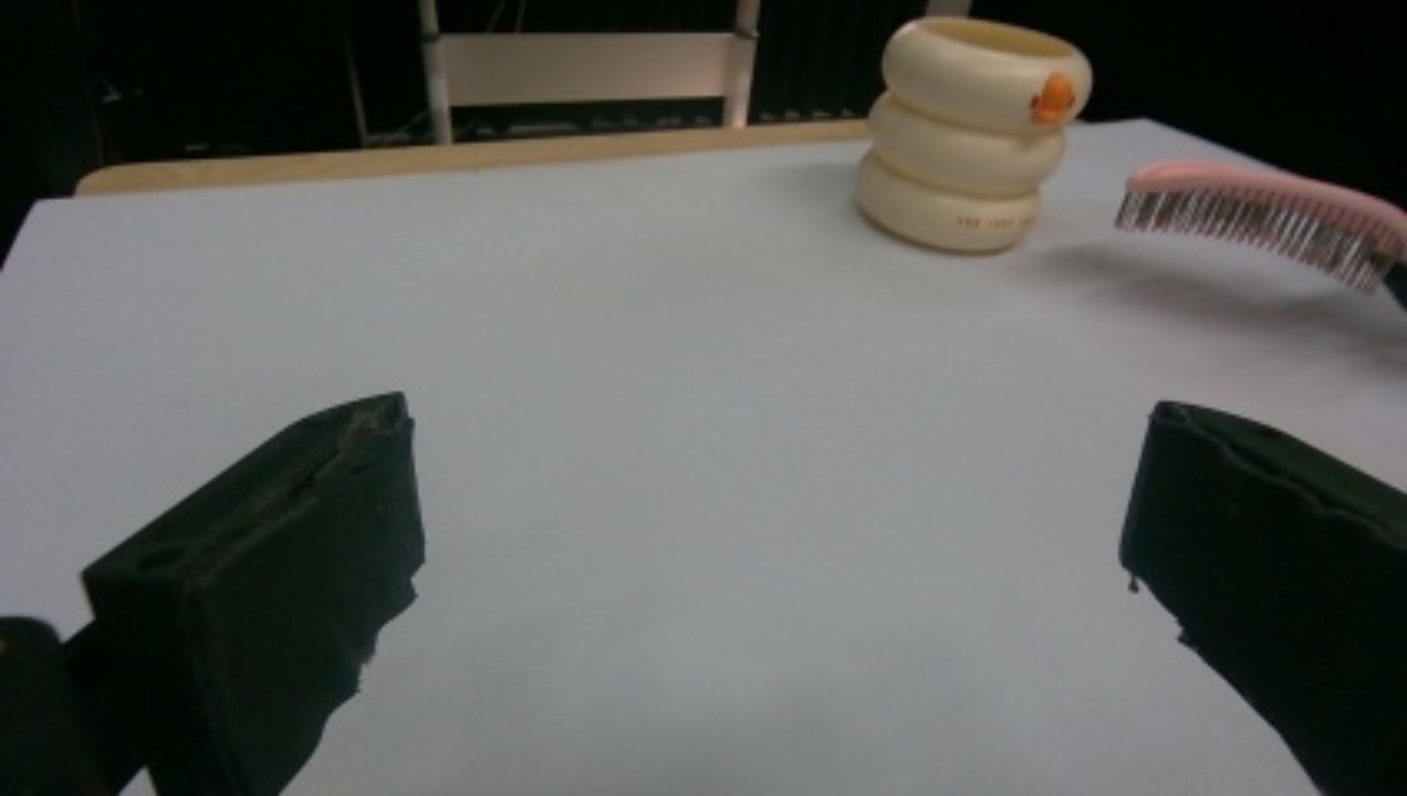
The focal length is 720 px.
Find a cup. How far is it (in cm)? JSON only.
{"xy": [990, 81], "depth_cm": 33.2}
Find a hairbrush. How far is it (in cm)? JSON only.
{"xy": [1285, 213], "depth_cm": 32.8}
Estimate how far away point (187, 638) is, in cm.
5.5
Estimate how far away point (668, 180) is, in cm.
42.9
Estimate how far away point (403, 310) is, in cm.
29.5
